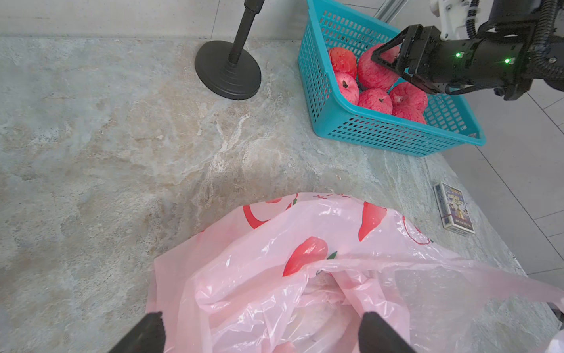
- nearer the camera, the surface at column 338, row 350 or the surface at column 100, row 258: The surface at column 100, row 258.
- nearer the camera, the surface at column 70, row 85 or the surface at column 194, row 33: The surface at column 70, row 85.
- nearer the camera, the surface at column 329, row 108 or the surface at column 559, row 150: The surface at column 329, row 108.
